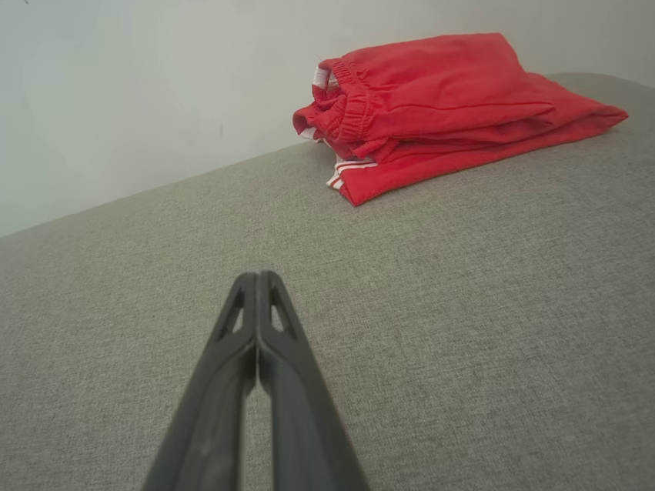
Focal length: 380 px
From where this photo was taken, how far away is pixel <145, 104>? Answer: 50.4 centimeters.
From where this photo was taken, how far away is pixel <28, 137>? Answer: 49.8 centimeters.
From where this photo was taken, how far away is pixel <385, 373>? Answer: 16.9 centimeters.
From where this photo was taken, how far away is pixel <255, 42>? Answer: 49.0 centimeters.
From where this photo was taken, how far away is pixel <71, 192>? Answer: 54.8 centimeters.
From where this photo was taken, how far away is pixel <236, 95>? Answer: 51.8 centimeters.
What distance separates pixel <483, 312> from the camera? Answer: 18.7 centimeters.
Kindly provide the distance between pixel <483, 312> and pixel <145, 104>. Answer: 50.8 centimeters.
